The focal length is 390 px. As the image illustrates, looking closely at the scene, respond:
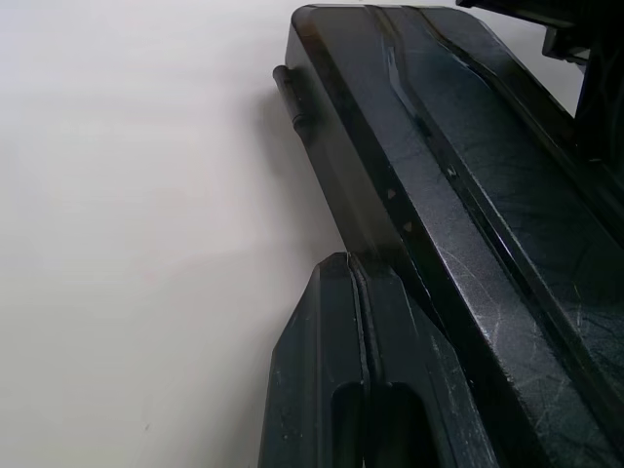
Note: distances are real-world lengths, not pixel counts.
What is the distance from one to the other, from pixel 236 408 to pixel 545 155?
0.101 m

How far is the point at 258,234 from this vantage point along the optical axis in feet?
0.354

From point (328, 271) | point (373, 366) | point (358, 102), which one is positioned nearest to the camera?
point (373, 366)

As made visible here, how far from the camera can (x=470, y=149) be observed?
0.097 m

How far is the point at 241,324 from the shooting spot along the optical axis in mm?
93

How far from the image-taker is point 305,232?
0.112m

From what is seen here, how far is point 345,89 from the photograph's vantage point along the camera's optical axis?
106 millimetres

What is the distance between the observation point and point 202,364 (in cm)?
8.7

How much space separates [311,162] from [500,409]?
0.265 ft

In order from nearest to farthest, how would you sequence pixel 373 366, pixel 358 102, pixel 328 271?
pixel 373 366
pixel 328 271
pixel 358 102

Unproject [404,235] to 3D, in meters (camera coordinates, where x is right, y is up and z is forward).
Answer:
(0.020, 0.000, 0.082)

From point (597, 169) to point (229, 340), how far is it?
0.357 ft

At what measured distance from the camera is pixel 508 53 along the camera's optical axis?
127 millimetres

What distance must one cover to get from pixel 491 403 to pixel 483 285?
0.070 feet

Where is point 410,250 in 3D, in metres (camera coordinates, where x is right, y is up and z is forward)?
(0.021, -0.003, 0.081)

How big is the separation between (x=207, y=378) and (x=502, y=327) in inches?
2.45

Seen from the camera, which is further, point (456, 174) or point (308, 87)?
point (308, 87)

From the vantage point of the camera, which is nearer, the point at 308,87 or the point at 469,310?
the point at 469,310

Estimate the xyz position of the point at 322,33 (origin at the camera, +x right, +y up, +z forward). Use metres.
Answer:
(0.004, 0.063, 0.118)

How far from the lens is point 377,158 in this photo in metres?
0.092

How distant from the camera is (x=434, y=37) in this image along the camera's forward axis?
126mm

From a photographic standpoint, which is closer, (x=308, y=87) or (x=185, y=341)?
(x=185, y=341)

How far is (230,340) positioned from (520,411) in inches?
2.38
